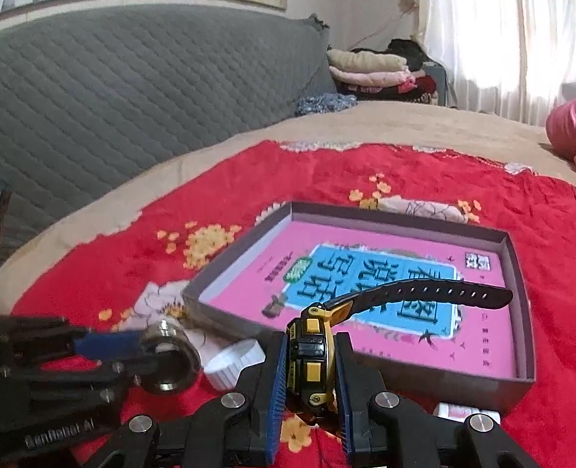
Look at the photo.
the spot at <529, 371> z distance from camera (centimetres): 14.8
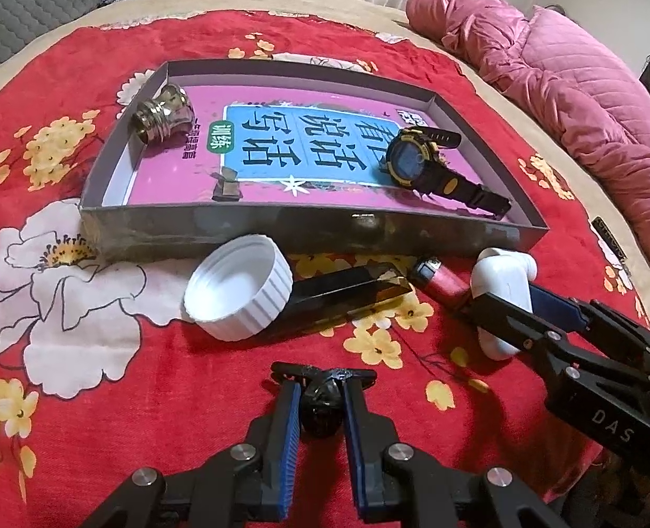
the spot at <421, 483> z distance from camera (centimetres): 5.7
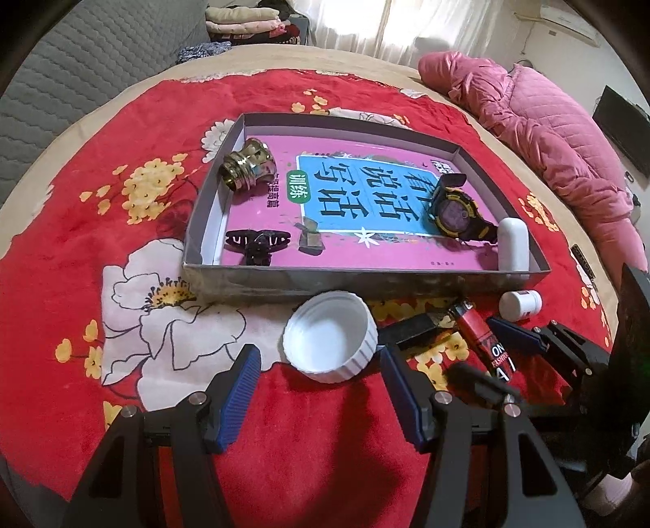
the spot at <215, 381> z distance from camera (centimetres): 8.4
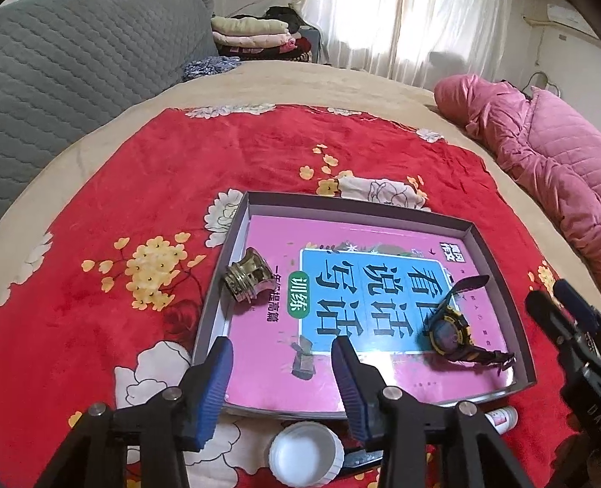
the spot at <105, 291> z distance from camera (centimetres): 21.0
